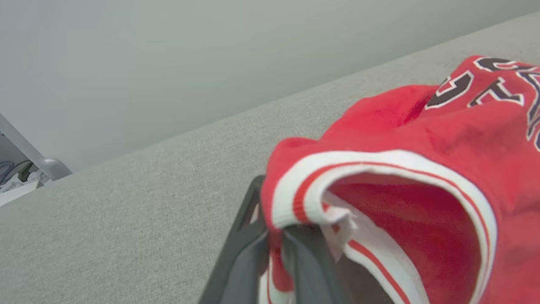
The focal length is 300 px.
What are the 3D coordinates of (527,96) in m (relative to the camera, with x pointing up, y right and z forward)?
(0.039, 0.179, 0.209)

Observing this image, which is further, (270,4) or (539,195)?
(270,4)

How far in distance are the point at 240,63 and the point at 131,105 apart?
23.0 cm

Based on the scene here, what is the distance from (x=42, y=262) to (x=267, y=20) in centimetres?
48.3

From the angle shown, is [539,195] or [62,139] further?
[62,139]

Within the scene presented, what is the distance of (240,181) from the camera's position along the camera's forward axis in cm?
29.9

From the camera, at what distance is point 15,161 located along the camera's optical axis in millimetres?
1108

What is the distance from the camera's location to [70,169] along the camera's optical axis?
65.8cm

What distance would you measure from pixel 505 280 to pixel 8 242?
0.457m

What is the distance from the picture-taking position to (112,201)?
32.1cm

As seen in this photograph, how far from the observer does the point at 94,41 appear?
500mm

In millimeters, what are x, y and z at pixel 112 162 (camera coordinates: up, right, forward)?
(-14, -208, 394)

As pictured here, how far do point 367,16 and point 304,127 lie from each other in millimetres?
361

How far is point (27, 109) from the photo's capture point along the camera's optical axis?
54.8 centimetres

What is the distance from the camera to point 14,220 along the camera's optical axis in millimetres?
346

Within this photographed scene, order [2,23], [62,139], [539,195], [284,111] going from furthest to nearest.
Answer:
[62,139]
[2,23]
[284,111]
[539,195]

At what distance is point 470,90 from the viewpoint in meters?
0.237

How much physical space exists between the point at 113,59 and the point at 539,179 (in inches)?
23.04

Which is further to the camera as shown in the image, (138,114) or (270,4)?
(138,114)

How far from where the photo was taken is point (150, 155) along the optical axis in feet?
1.241

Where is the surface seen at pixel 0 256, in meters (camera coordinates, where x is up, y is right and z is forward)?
(-0.112, -0.289, 0.303)

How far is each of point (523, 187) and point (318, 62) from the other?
494mm

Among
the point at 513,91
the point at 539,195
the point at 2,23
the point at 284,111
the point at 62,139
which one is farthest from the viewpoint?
the point at 62,139
